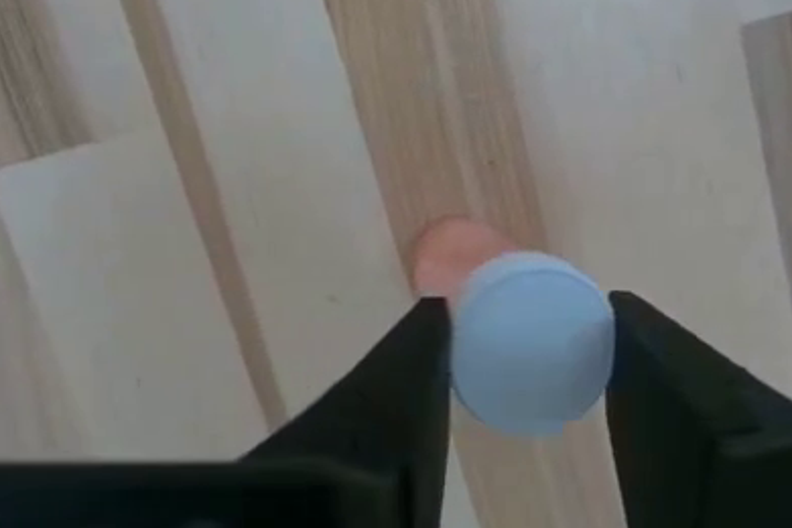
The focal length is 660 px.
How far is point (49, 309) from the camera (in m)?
0.156
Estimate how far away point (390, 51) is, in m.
0.150
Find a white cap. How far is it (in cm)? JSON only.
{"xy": [533, 311], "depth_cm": 9.1}
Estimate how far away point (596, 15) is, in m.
0.150
